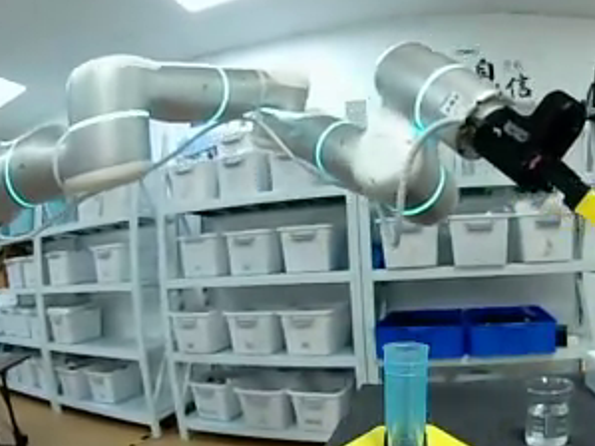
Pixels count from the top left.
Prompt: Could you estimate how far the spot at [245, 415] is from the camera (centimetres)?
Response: 214.9

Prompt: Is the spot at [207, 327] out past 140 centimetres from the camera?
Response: yes

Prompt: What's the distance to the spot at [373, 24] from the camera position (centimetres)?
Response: 262.5

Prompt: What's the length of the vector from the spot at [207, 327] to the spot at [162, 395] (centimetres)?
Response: 79.0

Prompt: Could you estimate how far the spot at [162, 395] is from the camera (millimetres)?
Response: 2578

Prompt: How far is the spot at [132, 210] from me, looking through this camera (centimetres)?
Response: 245.4

